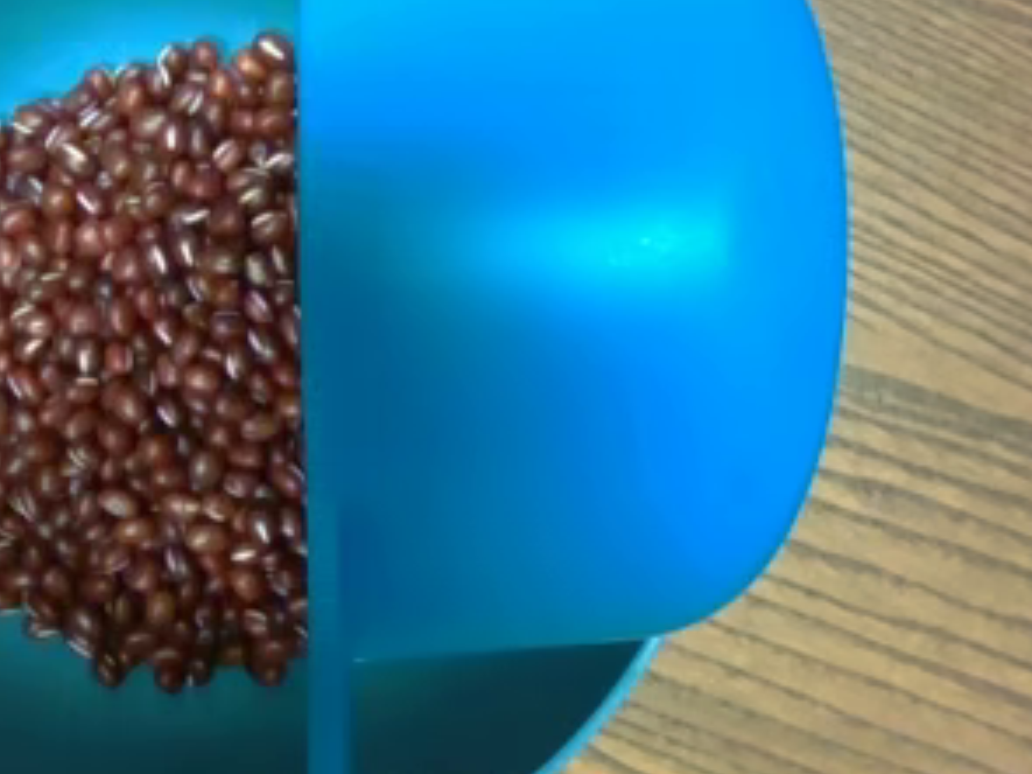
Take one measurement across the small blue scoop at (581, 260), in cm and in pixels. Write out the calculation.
Physical span: about 4.8 cm
Edge pixels: (301, 264), (843, 258)
Span in the image = sqrt((843 - 301)^2 + (264 - 258)^2) = 542 px
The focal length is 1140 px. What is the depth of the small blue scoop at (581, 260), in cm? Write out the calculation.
Depth = focal length * physical span / span in the image = 1140 * 4.8 / 542 = 10.1 cm
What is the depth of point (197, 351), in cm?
20.8
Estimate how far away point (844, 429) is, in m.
0.27
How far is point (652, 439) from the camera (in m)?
0.10
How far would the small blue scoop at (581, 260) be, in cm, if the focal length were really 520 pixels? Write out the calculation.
Depth = focal length * physical span / span in the image = 520 * 4.8 / 542 = 4.6 cm
